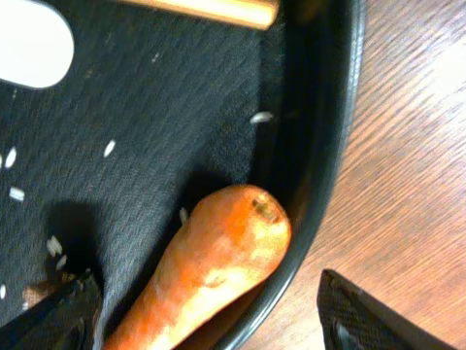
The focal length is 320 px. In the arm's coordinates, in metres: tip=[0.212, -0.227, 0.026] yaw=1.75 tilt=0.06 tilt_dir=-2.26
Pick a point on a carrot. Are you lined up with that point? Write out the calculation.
Carrot: pixel (227, 246)
Going straight down, the gripper lands at: (207, 286)
Error right in the picture ≈ 0.006 m
Error up in the picture ≈ 0.014 m
Picture right, in the arm's axes = (cos(yaw), sin(yaw)) = (cos(1.75), sin(1.75)) = (-0.178, 0.984)
Picture up, in the arm's axes = (-sin(yaw), cos(yaw)) = (-0.984, -0.178)
Move = error right * picture right + error up * picture up = 0.006 * (-0.178, 0.984) + 0.014 * (-0.984, -0.178) = (-0.015, 0.003) m
Target = tip + move = (0.212, -0.227) + (-0.015, 0.003) = (0.197, -0.224) m
Distance to move = sqrt((-0.015)^2 + 0.003^2) = 0.015 m
Lined up (within 0.02 m)? 0.015 < 0.02, so yes
